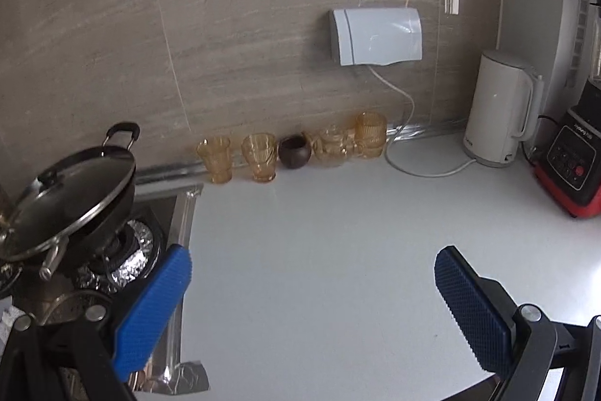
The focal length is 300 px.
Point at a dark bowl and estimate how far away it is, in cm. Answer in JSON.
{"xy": [293, 151], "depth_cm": 64.0}
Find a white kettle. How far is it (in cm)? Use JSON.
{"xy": [499, 114], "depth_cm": 56.4}
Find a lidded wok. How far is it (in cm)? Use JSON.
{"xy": [73, 192], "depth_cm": 36.9}
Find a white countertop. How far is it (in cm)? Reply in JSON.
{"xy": [318, 241], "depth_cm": 50.5}
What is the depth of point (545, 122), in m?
0.563
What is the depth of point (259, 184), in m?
0.643
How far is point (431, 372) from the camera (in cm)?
30.2
